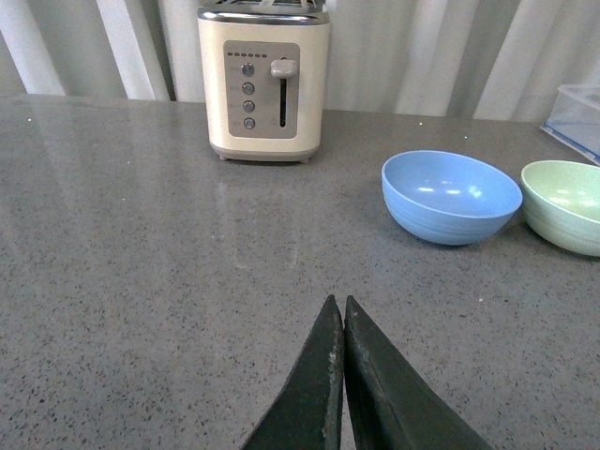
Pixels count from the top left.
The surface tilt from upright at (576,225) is 19 degrees.
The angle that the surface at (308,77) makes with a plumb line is 0 degrees.
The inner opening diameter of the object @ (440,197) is 12.6 cm.
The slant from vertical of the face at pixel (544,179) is 33 degrees.
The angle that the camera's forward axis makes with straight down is 56 degrees.
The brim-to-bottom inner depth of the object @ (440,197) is 4.5 cm.
